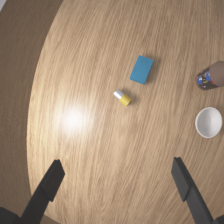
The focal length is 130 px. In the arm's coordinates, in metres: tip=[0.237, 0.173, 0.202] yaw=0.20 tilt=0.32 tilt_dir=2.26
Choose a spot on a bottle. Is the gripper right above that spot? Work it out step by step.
Bottle: at (217, 75)
Where the gripper would land: (139, 121)
Error right in the image ≈ 0.183 m
Error up in the image ≈ 0.107 m
Image right, in the arm's axes = (cos(yaw), sin(yaw)) = (cos(0.20), sin(0.20)) = (0.980, 0.199)
Image up, in the arm's axes = (-sin(yaw), cos(yaw)) = (-0.199, 0.980)
Move = error right * image right + error up * image up = 0.183 * (0.980, 0.199) + 0.107 * (-0.199, 0.980) = (0.158, 0.141) m
Target = tip + move = (0.237, 0.173) + (0.158, 0.141) = (0.395, 0.314) m
Length of the move = sqrt(0.158^2 + 0.141^2) = 0.212 m
Lined up (within 0.02 m)? 0.212 >= 0.02, so no
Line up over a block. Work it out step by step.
Block: at (141, 69)
Where the gripper would land: (139, 121)
Error right in the image ≈ 0.015 m
Error up in the image ≈ 0.146 m
Image right, in the arm's axes = (cos(yaw), sin(yaw)) = (cos(0.20), sin(0.20)) = (0.980, 0.199)
Image up, in the arm's axes = (-sin(yaw), cos(yaw)) = (-0.199, 0.980)
Move = error right * image right + error up * image up = 0.015 * (0.980, 0.199) + 0.146 * (-0.199, 0.980) = (-0.014, 0.146) m
Target = tip + move = (0.237, 0.173) + (-0.014, 0.146) = (0.223, 0.319) m
Length of the move = sqrt((-0.014)^2 + 0.146^2) = 0.147 m
Lined up already (within 0.02 m)? 0.147 >= 0.02, so no
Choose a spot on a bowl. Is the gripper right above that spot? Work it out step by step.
Bowl: at (208, 122)
Where the gripper would land: (139, 121)
Error right in the image ≈ 0.216 m
Error up in the image ≈ -0.011 m
Image right, in the arm's axes = (cos(yaw), sin(yaw)) = (cos(0.20), sin(0.20)) = (0.980, 0.199)
Image up, in the arm's axes = (-sin(yaw), cos(yaw)) = (-0.199, 0.980)
Move = error right * image right + error up * image up = 0.216 * (0.980, 0.199) + (-0.011) * (-0.199, 0.980) = (0.214, 0.032) m
Target = tip + move = (0.237, 0.173) + (0.214, 0.032) = (0.451, 0.205) m
Length of the move = sqrt(0.214^2 + 0.032^2) = 0.216 m
Lined up (within 0.02 m)? 0.216 >= 0.02, so no
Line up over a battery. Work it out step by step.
Battery: at (122, 97)
Where the gripper would land: (139, 121)
Error right in the image ≈ -0.041 m
Error up in the image ≈ 0.071 m
Image right, in the arm's axes = (cos(yaw), sin(yaw)) = (cos(0.20), sin(0.20)) = (0.980, 0.199)
Image up, in the arm's axes = (-sin(yaw), cos(yaw)) = (-0.199, 0.980)
Move = error right * image right + error up * image up = -0.041 * (0.980, 0.199) + 0.071 * (-0.199, 0.980) = (-0.054, 0.061) m
Target = tip + move = (0.237, 0.173) + (-0.054, 0.061) = (0.183, 0.234) m
Length of the move = sqrt((-0.054)^2 + 0.061^2) = 0.081 m
Lined up already (within 0.02 m)? 0.081 >= 0.02, so no
